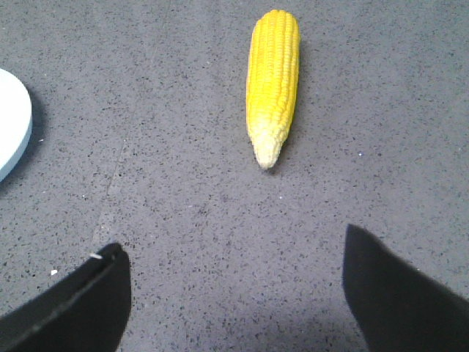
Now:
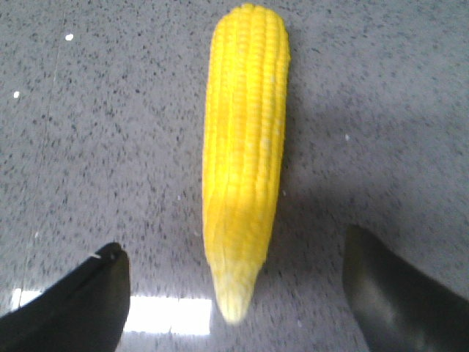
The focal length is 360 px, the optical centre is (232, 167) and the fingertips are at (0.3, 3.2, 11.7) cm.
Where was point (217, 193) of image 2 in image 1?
[257, 89]
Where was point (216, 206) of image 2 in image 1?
[256, 95]
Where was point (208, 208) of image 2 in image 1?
[251, 100]
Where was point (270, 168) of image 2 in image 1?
[290, 79]
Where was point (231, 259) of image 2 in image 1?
[266, 121]
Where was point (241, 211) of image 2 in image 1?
[272, 95]
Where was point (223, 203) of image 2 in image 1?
[261, 92]
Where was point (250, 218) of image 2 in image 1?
[279, 99]
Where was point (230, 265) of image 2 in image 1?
[265, 125]
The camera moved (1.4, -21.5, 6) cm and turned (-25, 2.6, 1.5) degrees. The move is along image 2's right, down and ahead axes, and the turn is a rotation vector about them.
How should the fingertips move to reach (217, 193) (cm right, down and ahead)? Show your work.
Same point in image 1: (257, 89)
Lens distortion: small
Corrected for the turn = (257, 89) rotated by (25, -2.6, -1.5) degrees = (239, -107)
Parallax in y = -107 - 193 = -300 px
Pixels from centre = -107 - 167 = -274 px
Depth = (focal length * move down - pixels from centre * move ahead) / parallax = (360 * (-21.5) - (-274) * 6) / (-300) = (-7740 - (-1644)) / (-300) = -6096 / (-300) = 20.3 cm
Right of the camera = (x - centre x) * depth / focal length = (217 - 232) * 20.3 / 360 = -0.8 cm
Down from the camera = (y - centre y) * depth / focal length = (193 - 167) * 20.3 / 360 = 1.5 cm
Offset = (right, down, depth) - fingertips = (-0.8, 1.5, 20.3) - (0.3, 3.2, 11.7) = (-1.1, -1.7, 8.6) cm
If I closed now, would that point be between the fingertips? no
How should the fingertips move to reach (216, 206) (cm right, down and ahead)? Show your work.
Same point in image 1: (256, 95)
Lens distortion: small
Corrected for the turn = (256, 95) rotated by (25, -2.6, -1.5) degrees = (238, -98)
Parallax in y = -98 - 206 = -304 px
Pixels from centre = -98 - 167 = -265 px
Depth = (focal length * move down - pixels from centre * move ahead) / parallax = (360 * (-21.5) - (-265) * 6) / (-304) = (-7740 - (-1590)) / (-304) = -6150 / (-304) = 20.2 cm
Right of the camera = (x - centre x) * depth / focal length = (216 - 232) * 20.2 / 360 = -0.9 cm
Down from the camera = (y - centre y) * depth / focal length = (206 - 167) * 20.2 / 360 = 2.2 cm
Offset = (right, down, depth) - fingertips = (-0.9, 2.2, 20.2) - (0.3, 3.2, 11.7) = (-1.2, -1.0, 8.5) cm
If I closed now, would that point be between the fingertips? no
